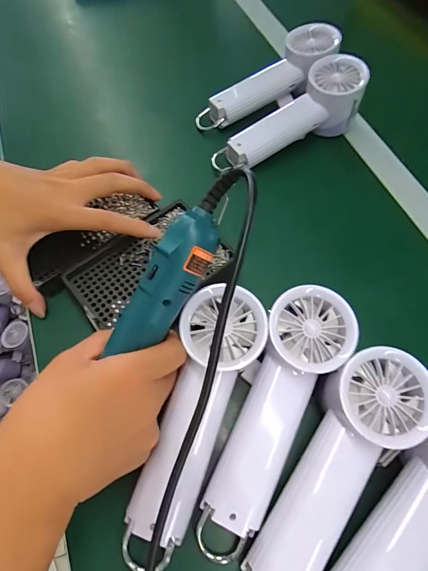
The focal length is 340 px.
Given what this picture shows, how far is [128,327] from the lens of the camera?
0.738ft

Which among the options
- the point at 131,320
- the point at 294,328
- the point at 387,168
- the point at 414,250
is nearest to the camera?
the point at 131,320

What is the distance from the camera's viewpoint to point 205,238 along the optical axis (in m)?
0.22

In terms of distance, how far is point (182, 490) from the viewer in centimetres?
22.4

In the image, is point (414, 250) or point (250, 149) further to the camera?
point (414, 250)

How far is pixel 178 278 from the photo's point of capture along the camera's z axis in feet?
0.72

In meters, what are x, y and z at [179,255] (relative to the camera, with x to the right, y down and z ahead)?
(-0.021, -0.019, 0.215)

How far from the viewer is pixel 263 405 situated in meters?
0.25

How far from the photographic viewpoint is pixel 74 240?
32.8 cm

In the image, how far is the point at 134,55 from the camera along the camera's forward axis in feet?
2.50

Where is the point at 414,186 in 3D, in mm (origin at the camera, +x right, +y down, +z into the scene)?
(266, -132, 457)

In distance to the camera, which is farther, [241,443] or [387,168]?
[387,168]

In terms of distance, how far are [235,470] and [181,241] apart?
16.0 centimetres

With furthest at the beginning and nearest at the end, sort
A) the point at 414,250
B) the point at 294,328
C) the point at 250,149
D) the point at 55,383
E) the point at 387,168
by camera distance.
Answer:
1. the point at 414,250
2. the point at 387,168
3. the point at 250,149
4. the point at 294,328
5. the point at 55,383

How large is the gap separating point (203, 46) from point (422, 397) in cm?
80.2

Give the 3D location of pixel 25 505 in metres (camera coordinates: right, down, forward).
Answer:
(-0.099, 0.115, 0.180)

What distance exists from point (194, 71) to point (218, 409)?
0.84m

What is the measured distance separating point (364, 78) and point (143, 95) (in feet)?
2.28

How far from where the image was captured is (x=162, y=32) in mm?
702

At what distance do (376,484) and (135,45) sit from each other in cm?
86.6

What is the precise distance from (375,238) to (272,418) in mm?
353

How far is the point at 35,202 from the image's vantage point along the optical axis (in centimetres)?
29.0

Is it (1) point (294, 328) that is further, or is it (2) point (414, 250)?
(2) point (414, 250)
